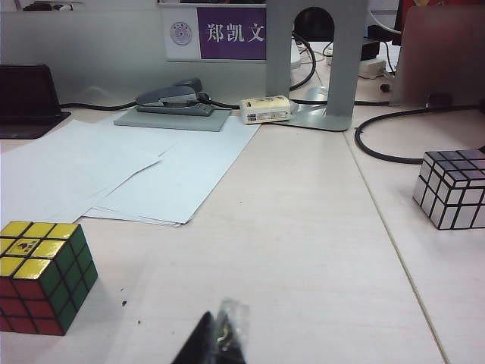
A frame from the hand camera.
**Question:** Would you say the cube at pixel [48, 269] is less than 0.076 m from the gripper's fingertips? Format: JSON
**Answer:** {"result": false}

